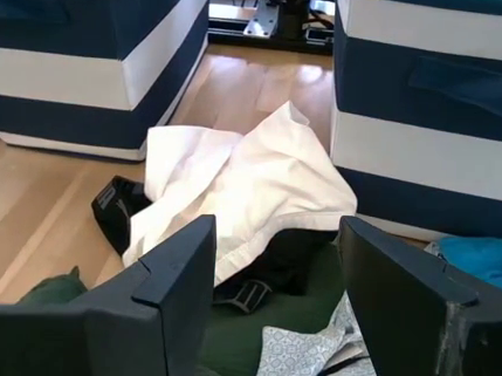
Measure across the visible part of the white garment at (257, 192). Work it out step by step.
Actual span ≈ 18.6 cm
Edges: (134, 216), (341, 177)
Span in the image = √((341 - 134)² + (216 - 177)²) = 211 px
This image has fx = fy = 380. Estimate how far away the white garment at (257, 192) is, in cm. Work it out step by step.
Depth = focal length · actual span / span in the image = 380 · 18.6 / 211 = 33.5 cm
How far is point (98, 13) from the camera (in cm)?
33.3
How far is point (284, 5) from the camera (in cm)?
65.1
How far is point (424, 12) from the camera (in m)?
0.226
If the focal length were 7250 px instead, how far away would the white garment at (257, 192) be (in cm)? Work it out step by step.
Depth = focal length · actual span / span in the image = 7250 · 18.6 / 211 = 639.1 cm
